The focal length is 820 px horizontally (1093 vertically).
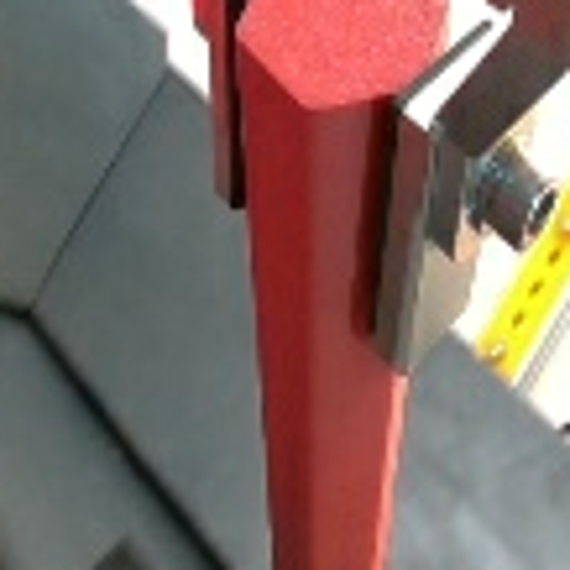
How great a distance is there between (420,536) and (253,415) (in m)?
0.108

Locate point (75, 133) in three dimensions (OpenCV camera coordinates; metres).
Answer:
(-0.140, -0.075, 0.560)

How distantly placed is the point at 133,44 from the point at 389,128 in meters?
0.539

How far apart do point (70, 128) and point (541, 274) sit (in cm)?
32.6

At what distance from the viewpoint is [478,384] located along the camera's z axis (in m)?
0.496

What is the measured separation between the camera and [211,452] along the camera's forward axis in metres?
0.452

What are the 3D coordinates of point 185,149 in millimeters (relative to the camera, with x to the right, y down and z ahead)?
(-71, -72, 601)

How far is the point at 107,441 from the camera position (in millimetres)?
459

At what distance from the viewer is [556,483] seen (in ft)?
1.505

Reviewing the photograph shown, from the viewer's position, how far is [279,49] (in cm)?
12.0

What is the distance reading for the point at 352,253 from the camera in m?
0.133

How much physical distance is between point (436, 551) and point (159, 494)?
0.151 metres

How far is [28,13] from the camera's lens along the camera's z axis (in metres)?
0.534

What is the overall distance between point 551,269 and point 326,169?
47.4 centimetres

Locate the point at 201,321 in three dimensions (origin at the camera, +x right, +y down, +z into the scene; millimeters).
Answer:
(-52, 18, 507)

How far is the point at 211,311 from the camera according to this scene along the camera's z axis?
20.25 inches

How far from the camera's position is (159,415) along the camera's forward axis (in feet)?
1.523

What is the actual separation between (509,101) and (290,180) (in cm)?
3.4
